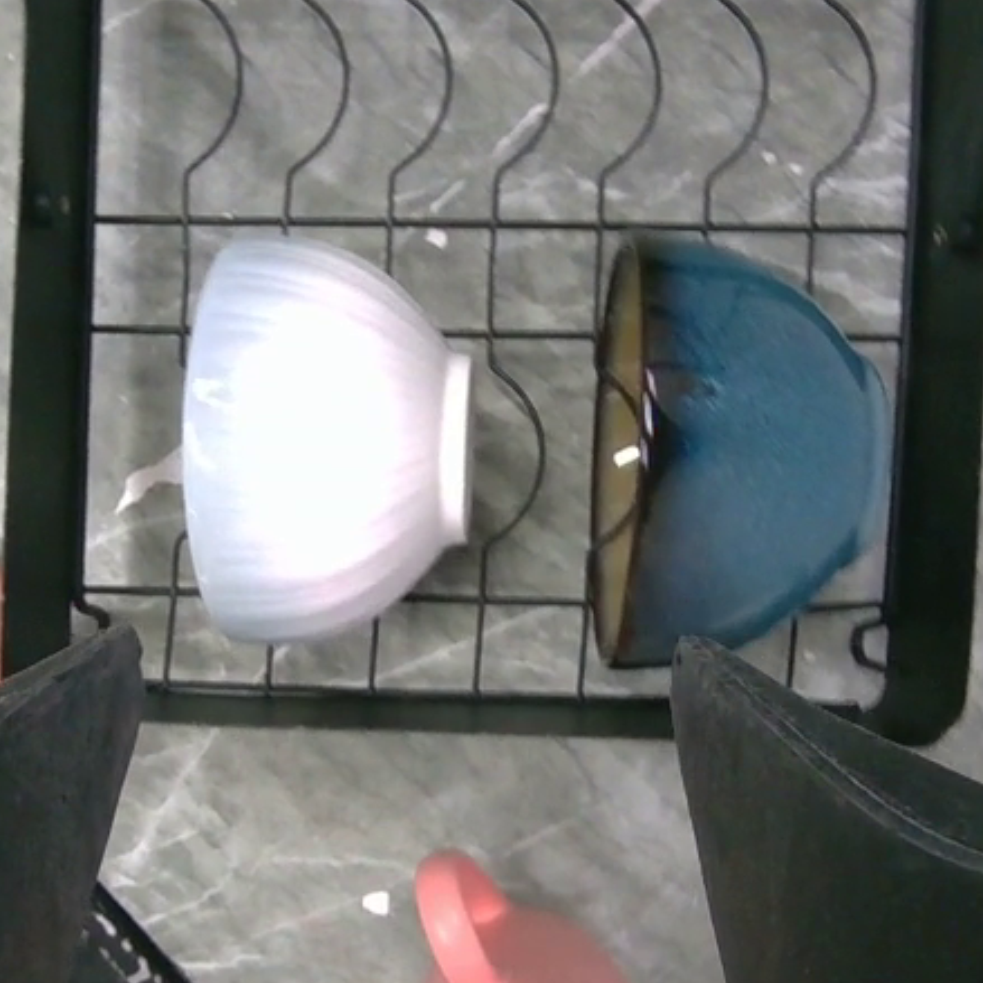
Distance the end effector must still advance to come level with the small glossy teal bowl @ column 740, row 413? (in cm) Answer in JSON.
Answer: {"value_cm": 8.1}
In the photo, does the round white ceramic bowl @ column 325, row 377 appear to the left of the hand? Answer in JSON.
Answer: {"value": true}
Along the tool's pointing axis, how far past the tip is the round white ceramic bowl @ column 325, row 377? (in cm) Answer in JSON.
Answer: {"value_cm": 10.0}
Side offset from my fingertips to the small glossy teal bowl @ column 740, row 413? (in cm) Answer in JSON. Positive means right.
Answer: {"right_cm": 7.4}
